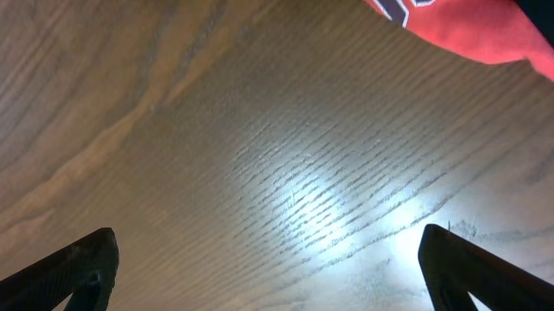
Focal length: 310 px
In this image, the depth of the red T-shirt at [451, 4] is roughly 154 mm.
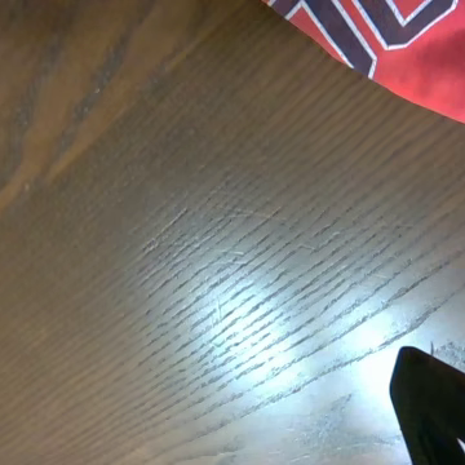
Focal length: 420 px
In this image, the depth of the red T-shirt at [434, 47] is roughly 153 mm.
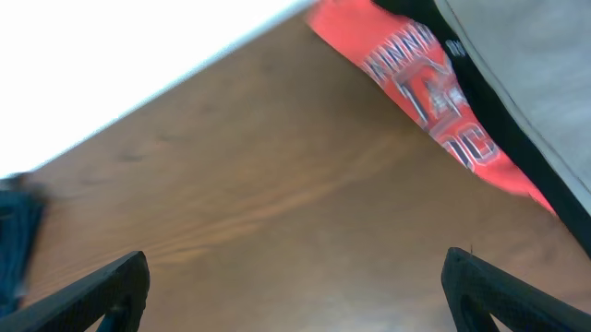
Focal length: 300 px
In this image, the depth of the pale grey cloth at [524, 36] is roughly 371 mm.
